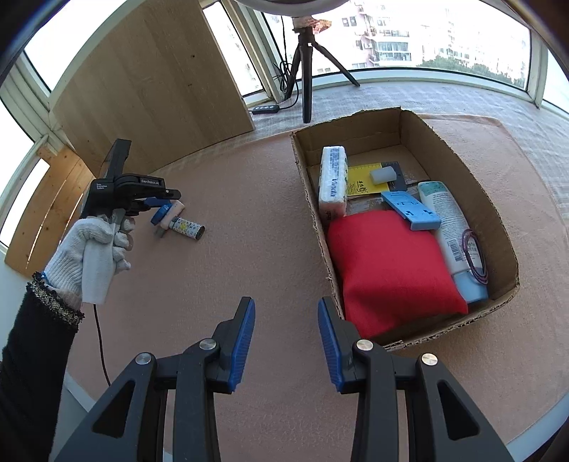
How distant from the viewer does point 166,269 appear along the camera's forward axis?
30.9 cm

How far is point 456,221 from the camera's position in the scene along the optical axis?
6.63 inches

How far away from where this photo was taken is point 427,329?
164 mm

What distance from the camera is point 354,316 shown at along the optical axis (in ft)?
0.471

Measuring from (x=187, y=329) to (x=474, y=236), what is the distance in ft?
1.146

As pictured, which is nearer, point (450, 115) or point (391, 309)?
point (391, 309)

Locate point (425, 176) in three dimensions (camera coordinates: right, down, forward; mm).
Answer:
(181, -91, 232)

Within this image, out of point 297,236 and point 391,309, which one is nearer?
point 391,309

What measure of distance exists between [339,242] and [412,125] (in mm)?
203

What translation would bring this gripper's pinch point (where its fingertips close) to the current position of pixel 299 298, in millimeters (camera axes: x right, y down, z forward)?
(14, 18, 97)

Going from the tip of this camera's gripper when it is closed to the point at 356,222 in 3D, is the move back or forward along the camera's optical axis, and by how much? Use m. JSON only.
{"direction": "forward", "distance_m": 0.063}

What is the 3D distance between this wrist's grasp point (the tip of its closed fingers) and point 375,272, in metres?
0.071

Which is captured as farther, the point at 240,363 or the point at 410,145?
the point at 410,145

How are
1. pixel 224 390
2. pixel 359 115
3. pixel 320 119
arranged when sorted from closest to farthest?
pixel 224 390
pixel 359 115
pixel 320 119

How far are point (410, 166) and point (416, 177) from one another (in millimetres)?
21

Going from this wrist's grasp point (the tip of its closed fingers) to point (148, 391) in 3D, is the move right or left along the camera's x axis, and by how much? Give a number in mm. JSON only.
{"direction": "left", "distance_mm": 46}

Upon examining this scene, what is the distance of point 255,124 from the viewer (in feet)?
1.386

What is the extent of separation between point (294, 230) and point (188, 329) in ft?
0.613

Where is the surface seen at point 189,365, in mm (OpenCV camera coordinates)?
(-33, 41, 63)

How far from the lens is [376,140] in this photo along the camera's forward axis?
268 mm

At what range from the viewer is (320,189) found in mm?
205

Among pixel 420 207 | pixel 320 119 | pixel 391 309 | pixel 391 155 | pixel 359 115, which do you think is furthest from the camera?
pixel 320 119

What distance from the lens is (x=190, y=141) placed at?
1.413 feet

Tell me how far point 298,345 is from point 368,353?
0.147 m

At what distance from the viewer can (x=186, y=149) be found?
1.463 feet

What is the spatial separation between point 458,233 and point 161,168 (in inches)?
24.24

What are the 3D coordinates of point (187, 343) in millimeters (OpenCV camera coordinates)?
(-124, 123, 241)
